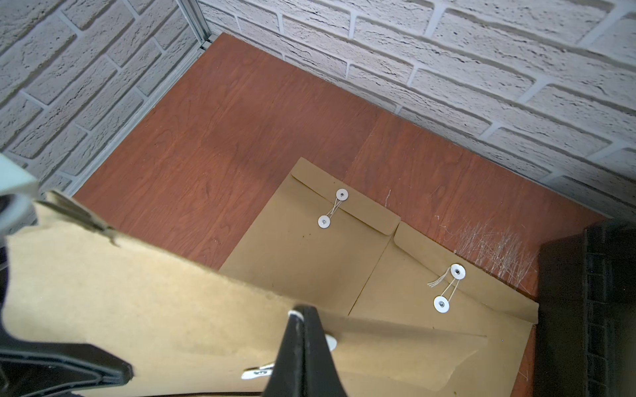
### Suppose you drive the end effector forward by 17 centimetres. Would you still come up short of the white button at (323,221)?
yep

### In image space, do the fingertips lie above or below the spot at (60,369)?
above

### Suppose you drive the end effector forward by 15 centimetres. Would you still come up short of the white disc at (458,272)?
yep

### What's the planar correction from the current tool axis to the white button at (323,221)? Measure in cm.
right: 2.9 centimetres / down: 15.2 centimetres

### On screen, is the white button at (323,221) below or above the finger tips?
above

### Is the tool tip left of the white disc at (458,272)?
yep

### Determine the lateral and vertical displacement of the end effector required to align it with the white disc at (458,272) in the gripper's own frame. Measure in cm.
right: 26.3 centimetres / down: 19.9 centimetres

